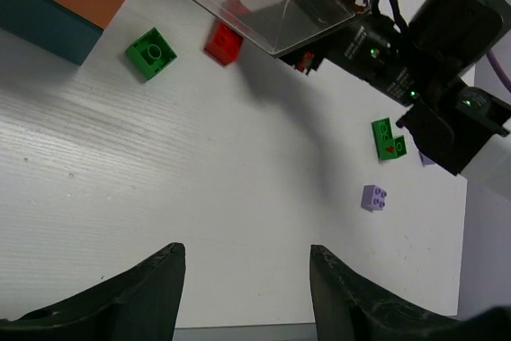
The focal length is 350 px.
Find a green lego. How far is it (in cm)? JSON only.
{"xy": [150, 53], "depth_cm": 32.9}
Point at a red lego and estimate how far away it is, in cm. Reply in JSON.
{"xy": [224, 42], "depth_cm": 37.4}
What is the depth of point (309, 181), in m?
0.476
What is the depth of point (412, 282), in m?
0.641
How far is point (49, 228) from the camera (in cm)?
29.1
